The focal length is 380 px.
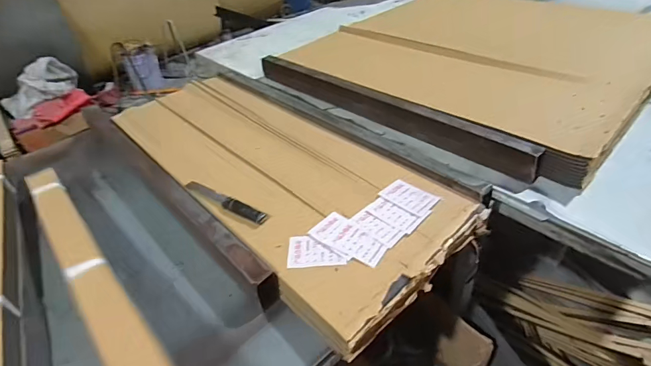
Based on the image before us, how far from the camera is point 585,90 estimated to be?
3.030ft

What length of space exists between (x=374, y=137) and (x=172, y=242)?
0.531m

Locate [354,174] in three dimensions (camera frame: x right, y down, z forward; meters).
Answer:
(0.064, -0.020, 0.843)

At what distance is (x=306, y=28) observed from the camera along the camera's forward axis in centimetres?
197.3

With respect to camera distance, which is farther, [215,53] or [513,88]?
[215,53]

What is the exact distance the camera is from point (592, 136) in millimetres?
846

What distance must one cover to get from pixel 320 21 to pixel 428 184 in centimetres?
154.2

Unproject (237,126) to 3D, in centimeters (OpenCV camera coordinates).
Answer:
(-24.4, -15.6, 106.2)

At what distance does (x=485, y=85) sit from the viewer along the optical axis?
3.619 feet

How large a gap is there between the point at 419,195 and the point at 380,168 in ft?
0.379

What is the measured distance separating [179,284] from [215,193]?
0.679 feet

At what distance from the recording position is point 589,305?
4.966ft

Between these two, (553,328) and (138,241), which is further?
(553,328)

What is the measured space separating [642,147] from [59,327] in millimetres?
1335

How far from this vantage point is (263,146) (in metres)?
0.972

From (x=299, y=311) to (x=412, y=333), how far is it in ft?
2.130

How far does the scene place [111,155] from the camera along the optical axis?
3.505 ft

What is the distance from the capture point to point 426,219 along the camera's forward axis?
2.362 feet

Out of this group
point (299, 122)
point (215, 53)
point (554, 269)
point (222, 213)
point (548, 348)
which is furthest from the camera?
point (215, 53)

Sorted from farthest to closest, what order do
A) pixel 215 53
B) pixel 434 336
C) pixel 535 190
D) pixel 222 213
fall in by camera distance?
pixel 215 53
pixel 434 336
pixel 535 190
pixel 222 213

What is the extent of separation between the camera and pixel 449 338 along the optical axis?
3.665 ft

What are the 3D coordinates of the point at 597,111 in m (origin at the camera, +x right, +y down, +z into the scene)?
(0.632, -0.167, 0.887)

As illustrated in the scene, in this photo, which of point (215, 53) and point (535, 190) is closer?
point (535, 190)
